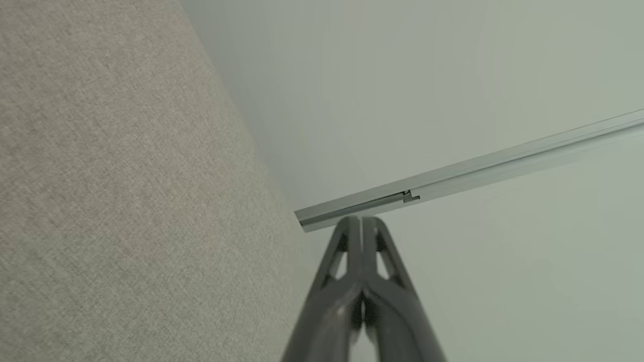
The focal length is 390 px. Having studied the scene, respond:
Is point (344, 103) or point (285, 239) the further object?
point (344, 103)

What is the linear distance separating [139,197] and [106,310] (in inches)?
2.68

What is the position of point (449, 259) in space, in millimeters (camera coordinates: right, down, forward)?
(289, 181, 855)

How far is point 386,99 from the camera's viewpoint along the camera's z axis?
2.279 ft

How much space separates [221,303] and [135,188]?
9.2 cm

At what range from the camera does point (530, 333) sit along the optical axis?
932 millimetres

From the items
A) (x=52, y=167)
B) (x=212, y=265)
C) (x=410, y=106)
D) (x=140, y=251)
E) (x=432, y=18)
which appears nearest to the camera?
(x=52, y=167)

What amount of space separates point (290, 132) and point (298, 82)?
3.67 inches

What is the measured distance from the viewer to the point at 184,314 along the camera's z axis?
0.233 metres

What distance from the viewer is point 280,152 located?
759mm

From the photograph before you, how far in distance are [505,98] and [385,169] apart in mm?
256

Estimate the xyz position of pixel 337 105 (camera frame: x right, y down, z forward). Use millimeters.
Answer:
(30, -135, 706)

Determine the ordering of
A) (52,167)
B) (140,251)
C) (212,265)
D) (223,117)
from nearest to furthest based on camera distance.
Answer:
(52,167) < (140,251) < (212,265) < (223,117)

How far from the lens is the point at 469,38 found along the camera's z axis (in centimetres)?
63.2

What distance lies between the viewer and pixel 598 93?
2.144ft

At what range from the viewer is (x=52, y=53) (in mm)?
216

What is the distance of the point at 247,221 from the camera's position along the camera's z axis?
13.38 inches

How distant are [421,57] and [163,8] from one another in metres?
0.434

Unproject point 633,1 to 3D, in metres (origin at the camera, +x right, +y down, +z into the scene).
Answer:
(0.504, -0.296, 0.578)

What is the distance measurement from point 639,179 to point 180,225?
87.7cm

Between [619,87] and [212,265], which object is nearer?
[212,265]

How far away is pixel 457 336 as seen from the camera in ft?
3.141

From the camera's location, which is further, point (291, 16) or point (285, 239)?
point (291, 16)
